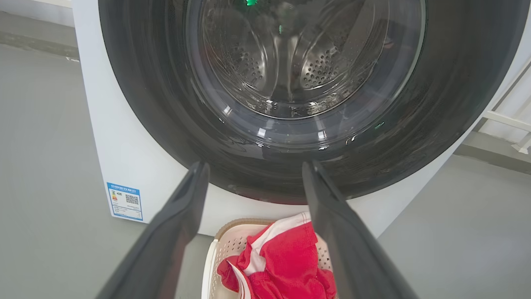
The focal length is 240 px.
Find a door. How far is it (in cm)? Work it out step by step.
Pixel: (457, 80)
Opposite edges: (117, 80), (501, 80)
Size in the image = 501 − 117 = 384 px
Real size ≈ 49.4 cm
Depth = focal length × real size / size in the image = 240 × 49.4 / 384 = 30.9 cm
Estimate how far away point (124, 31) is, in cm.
29.7
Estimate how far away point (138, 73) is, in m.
0.33
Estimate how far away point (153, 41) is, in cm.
31.1
